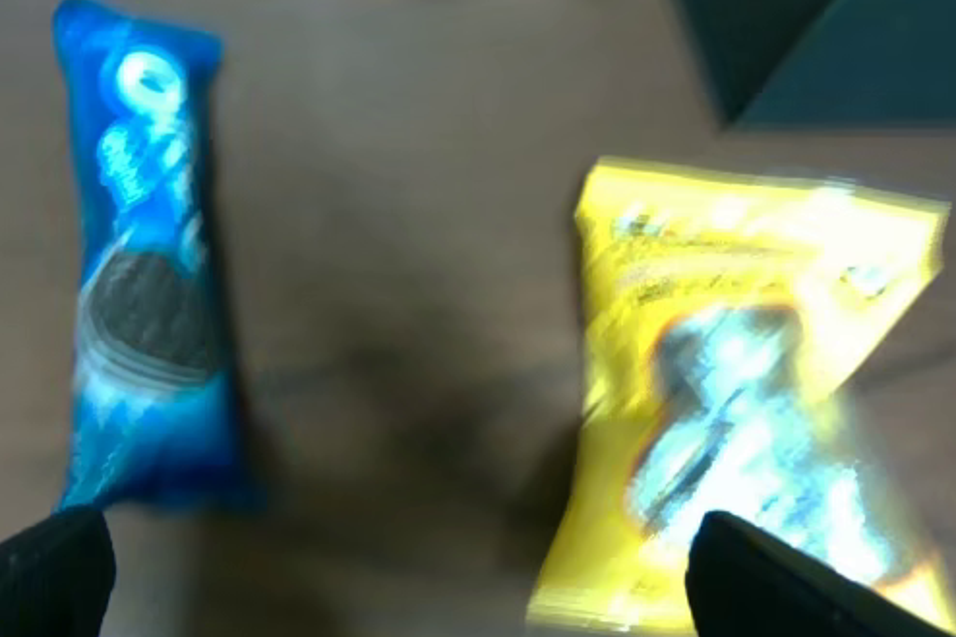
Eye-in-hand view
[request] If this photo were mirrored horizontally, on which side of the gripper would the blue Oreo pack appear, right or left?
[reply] right
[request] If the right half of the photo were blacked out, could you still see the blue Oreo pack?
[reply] yes
